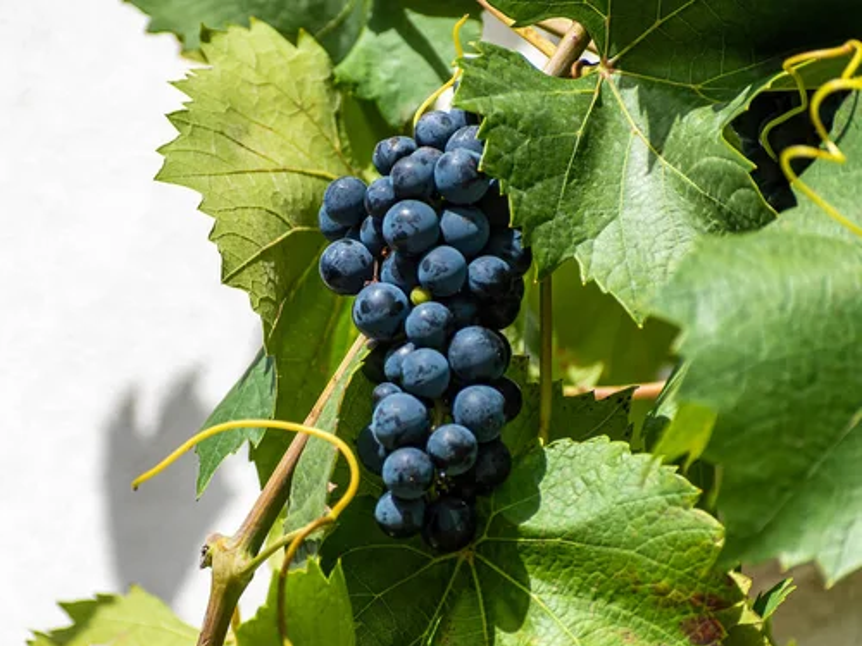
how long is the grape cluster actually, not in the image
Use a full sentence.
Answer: The true length of the grape cluster, not its pixel size, is 0.103 meters.
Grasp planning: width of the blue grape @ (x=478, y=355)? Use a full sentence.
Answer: The breadth of the blue grape @ (x=478, y=355) is about 0.014 meters.
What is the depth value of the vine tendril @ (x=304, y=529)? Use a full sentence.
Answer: The depth of the vine tendril @ (x=304, y=529) is 0.413 meters.
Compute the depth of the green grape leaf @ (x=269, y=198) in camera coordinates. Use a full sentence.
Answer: The green grape leaf @ (x=269, y=198) has a depth from the camera of 0.479 meters.
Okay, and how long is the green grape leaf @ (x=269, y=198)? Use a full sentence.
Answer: The estimated length of the green grape leaf @ (x=269, y=198) is 0.124 meters.
